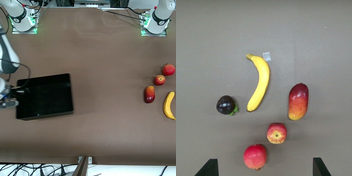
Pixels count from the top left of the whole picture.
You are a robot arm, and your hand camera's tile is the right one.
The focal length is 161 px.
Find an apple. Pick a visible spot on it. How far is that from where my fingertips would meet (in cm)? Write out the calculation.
Where the fingertips would meet: pixel (266, 161), depth ≈ 16.4 cm
Apple: pixel (277, 133), depth ≈ 50.3 cm
Forward = object depth - fingertip depth = 50.3 - 16.4 = 33.9 cm
Right of the fingertips ≈ 1.2 cm
Down from the fingertips ≈ 3.9 cm
Total distance = sqrt(forward^2 + right^2 + down^2) = sqrt(33.9^2 + 1.2^2 + 3.9^2) = 34.1 cm
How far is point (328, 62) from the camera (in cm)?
53.4
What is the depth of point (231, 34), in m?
0.532
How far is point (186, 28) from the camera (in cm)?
53.4
